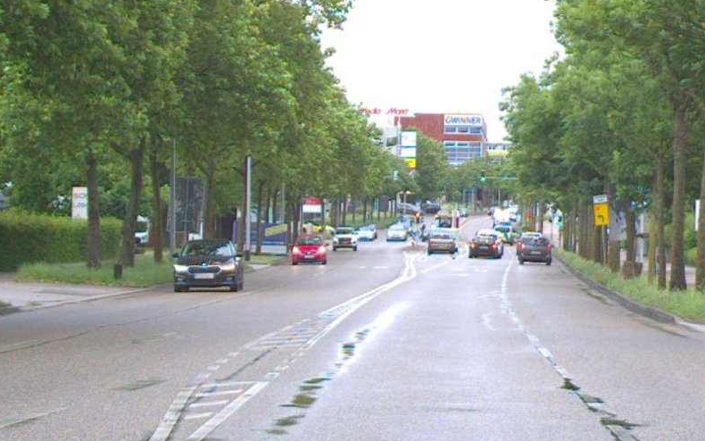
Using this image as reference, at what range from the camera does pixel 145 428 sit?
935 inches

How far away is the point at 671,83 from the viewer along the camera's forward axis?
7516 cm

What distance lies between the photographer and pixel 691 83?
73.8 meters

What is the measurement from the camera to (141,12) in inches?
2026

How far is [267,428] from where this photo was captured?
23878 mm
